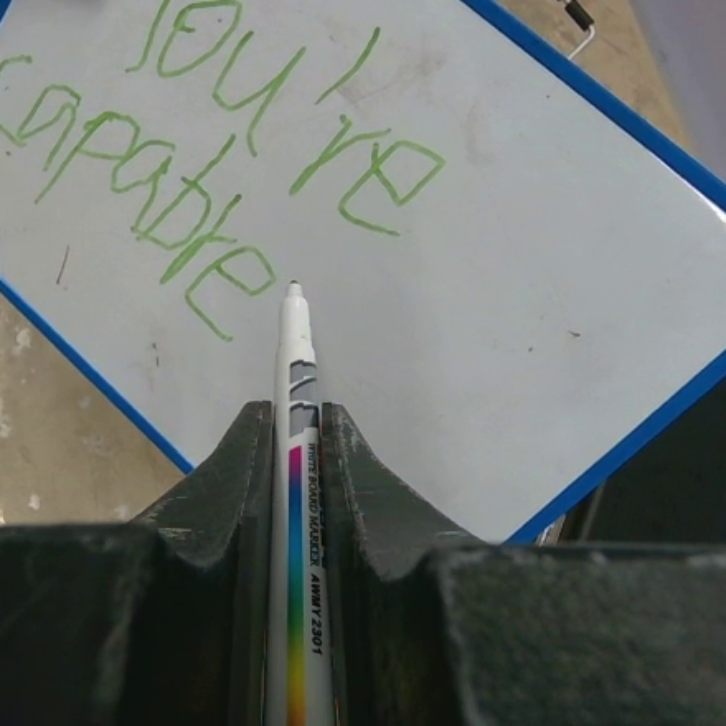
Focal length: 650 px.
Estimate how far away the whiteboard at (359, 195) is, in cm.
23.9
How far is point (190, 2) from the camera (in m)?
0.238
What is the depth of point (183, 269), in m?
0.255
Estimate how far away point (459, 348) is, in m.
0.226
